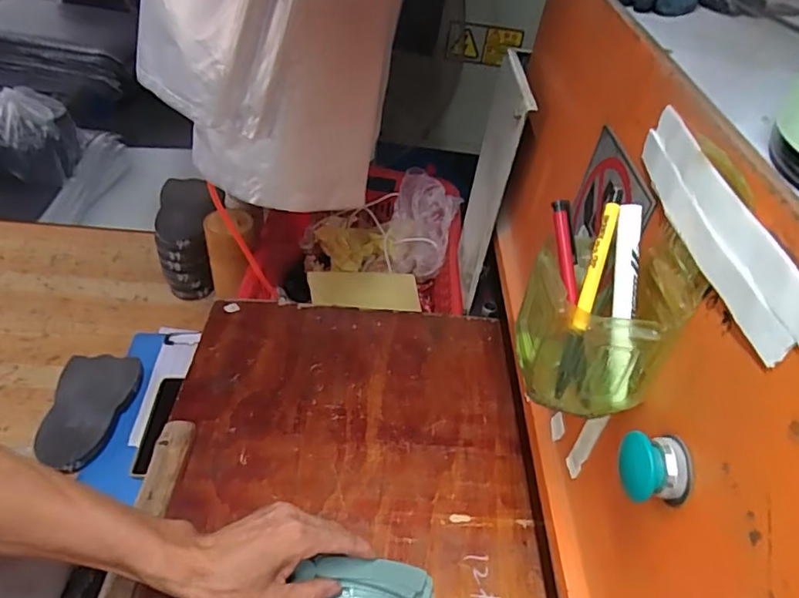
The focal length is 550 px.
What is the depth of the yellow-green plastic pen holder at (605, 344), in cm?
34.8
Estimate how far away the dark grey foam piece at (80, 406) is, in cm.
82.4
